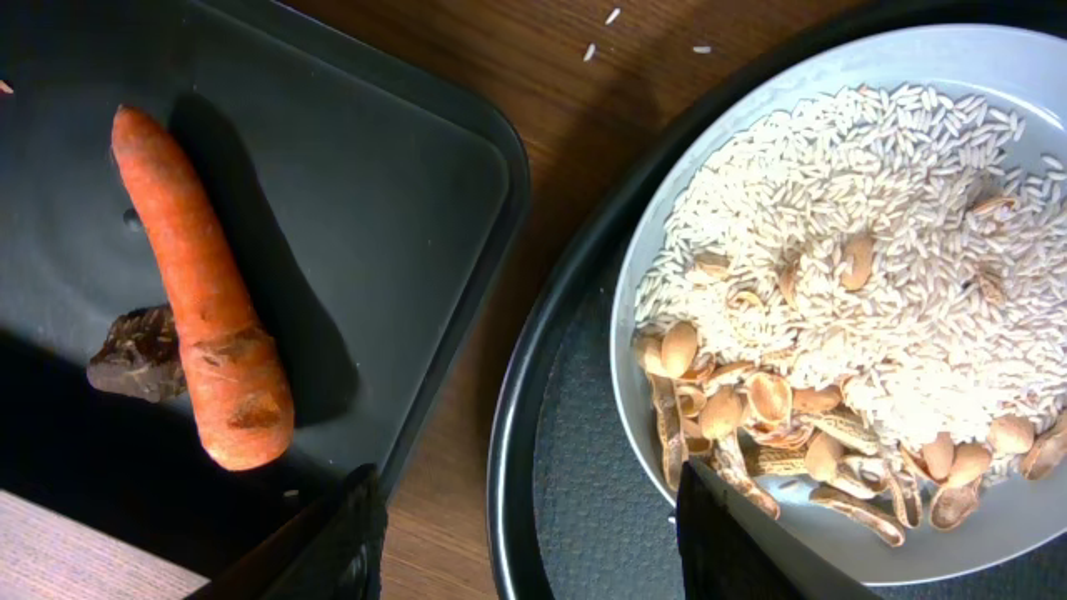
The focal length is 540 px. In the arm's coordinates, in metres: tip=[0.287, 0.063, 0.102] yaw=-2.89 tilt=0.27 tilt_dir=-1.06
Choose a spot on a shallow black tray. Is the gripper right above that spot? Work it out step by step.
Shallow black tray: at (384, 217)
Where the gripper would land: (550, 346)
Gap right in the picture ≈ -0.062 m
Gap up in the picture ≈ 0.043 m
Picture right, in the arm's axes = (cos(yaw), sin(yaw)) = (cos(-2.89), sin(-2.89)) = (-0.969, -0.249)
Picture up, in the arm's axes = (-sin(yaw), cos(yaw)) = (0.249, -0.969)
Move = gap right × picture right + gap up × picture up = -0.062 × (-0.969, -0.249) + 0.043 × (0.249, -0.969) = (0.071, -0.026) m
Goal = tip + move = (0.287, 0.063) + (0.071, -0.026) = (0.358, 0.037) m
Length of the move = √(0.071² + (-0.026)²) = 0.076 m
Lined up (within 0.02 m)? 0.076 ≥ 0.02, so no
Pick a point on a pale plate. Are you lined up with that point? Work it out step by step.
Pale plate: at (999, 60)
Where the gripper would land: (550, 346)
Gap right in the picture ≈ 0.136 m
Gap up in the picture ≈ 0.093 m
Picture right, in the arm's axes = (cos(yaw), sin(yaw)) = (cos(-2.89), sin(-2.89)) = (-0.969, -0.249)
Picture up, in the arm's axes = (-sin(yaw), cos(yaw)) = (0.249, -0.969)
Move = gap right × picture right + gap up × picture up = 0.136 × (-0.969, -0.249) + 0.093 × (0.249, -0.969) = (-0.109, -0.124) m
Goal = tip + move = (0.287, 0.063) + (-0.109, -0.124) = (0.178, -0.061) m
Length of the move = √((-0.109)² + (-0.124)²) = 0.165 m
Lined up (within 0.02 m)? 0.165 ≥ 0.02, so no
